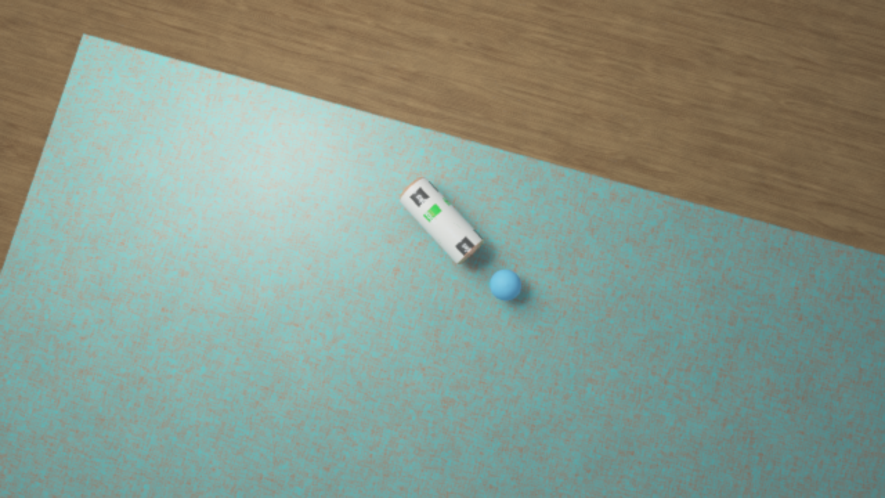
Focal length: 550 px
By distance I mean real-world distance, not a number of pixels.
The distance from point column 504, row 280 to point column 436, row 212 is 0.136m.
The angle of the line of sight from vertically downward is 5°.
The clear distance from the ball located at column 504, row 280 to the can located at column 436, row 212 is 0.043m.
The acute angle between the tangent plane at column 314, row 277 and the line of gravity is 90°.
